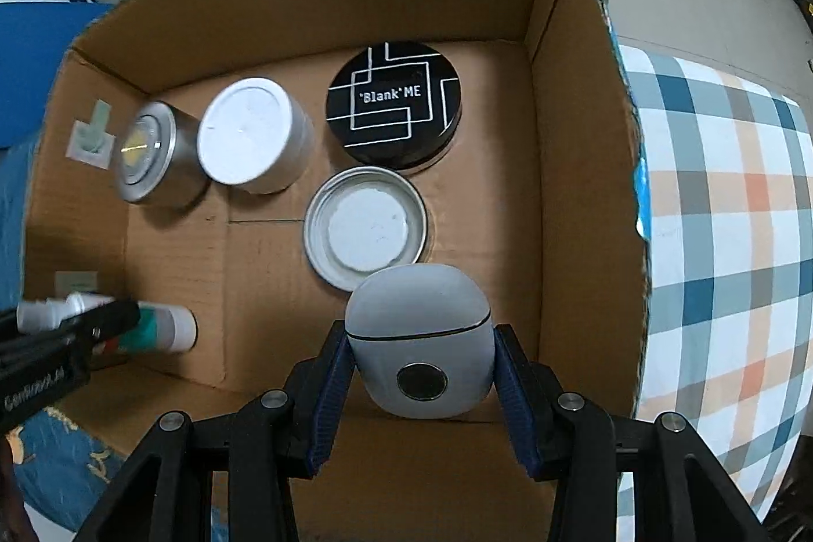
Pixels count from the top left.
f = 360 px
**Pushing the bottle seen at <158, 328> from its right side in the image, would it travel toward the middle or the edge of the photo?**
The edge

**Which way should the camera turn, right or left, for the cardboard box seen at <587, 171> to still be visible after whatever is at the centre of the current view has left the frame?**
Right

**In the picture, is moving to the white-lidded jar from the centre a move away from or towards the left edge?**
Towards

